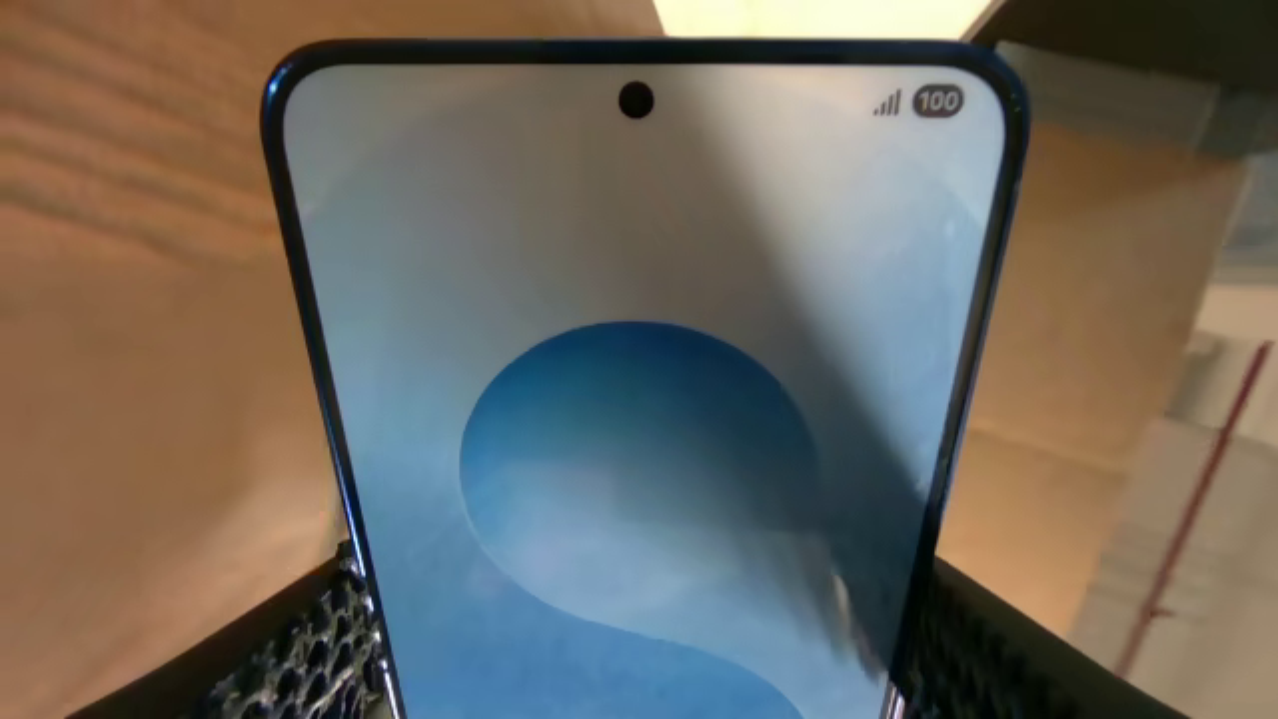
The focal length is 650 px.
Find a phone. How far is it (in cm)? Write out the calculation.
Pixel: (645, 240)
Edges: (316, 379), (971, 379)
Apparent size = 971 - 316 = 655 px
True size ≈ 7.6 cm
Distance = focal length × true size / apparent size = 650 × 7.6 / 655 = 7.5 cm
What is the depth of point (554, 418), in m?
0.08
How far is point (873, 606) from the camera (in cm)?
8.5
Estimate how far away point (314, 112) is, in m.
0.07
